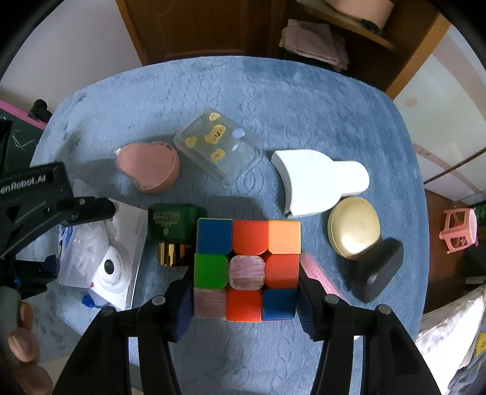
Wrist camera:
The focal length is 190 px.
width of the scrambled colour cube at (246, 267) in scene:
5cm.
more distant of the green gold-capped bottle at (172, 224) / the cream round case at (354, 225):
The cream round case.
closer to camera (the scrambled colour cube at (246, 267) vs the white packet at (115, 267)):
The scrambled colour cube.
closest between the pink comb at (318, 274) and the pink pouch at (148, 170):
The pink comb.
